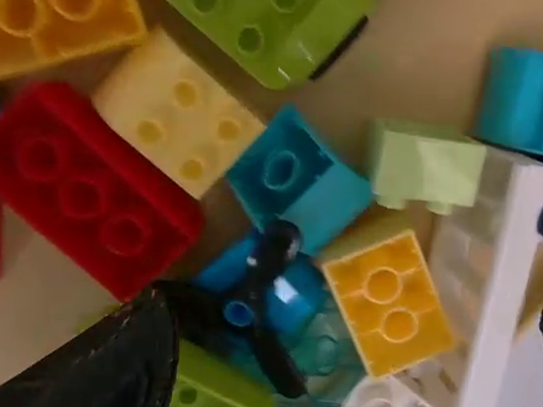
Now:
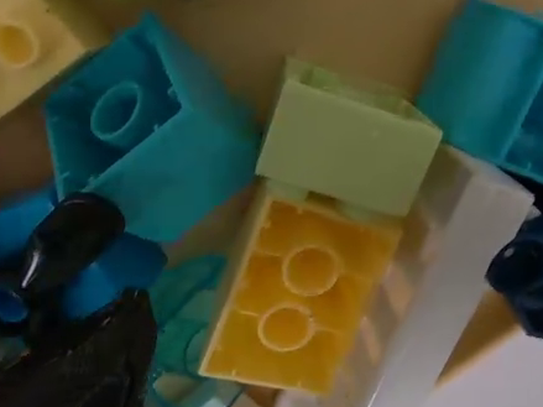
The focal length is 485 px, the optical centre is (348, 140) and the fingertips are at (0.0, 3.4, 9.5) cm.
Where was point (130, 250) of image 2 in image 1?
[300, 268]
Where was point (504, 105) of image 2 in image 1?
[539, 113]
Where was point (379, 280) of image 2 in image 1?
[463, 253]
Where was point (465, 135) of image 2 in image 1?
[517, 138]
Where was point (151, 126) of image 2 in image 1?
[313, 176]
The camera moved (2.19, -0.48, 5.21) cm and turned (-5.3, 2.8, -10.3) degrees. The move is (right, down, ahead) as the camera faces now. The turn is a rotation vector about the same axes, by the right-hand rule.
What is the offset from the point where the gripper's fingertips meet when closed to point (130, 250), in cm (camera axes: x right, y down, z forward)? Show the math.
In image 1: (300, 268)
Lens distortion: small
Corrected for the turn = (300, 268) rotated by (5.3, -2.8, 10.3) degrees = (259, 209)
Shift in x = 259 − 130 = 129 px
Pixels from centre = 259 − 348 = -89 px
Depth = (focal length × move right − pixels from centre × move ahead) / shift = (485 × 2.19 − (-89) × 5.21) / 129 = (1062.15 − (-463.69)) / 129 = 1525.84 / 129 = 11.8 cm
Right of the camera = (x − centre x) × depth / focal length = (130 − 348) × 11.8 / 485 = -5.3 cm
Down from the camera = (y − centre y) × depth / focal length = (250 − 140) × 11.8 / 485 = 2.7 cm
From the fingertips = (right, down, depth) − fingertips = (-5.3, 2.7, 11.8) − (0.0, 3.4, 9.5) = (-5.3, -0.7, 2.3) cm
Is that point where the fingertips would close? no
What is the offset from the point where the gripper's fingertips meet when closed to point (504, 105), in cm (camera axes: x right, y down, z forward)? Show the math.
In image 1: (539, 113)
Lens distortion: small, but the shift is too small to rely on once the turn is undone
Estimated depth ≈ 10.9 cm
Right of the camera = (x − centre x) × depth / focal length = (504 − 348) × 10.9 / 485 = 3.5 cm
Down from the camera = (y − centre y) × depth / focal length = (105 − 140) × 10.9 / 485 = -0.8 cm
From the fingertips = (right, down, depth) − fingertips = (3.5, -0.8, 10.9) − (0.0, 3.4, 9.5) = (3.5, -4.2, 1.4) cm
Is that point where the fingertips would close? no
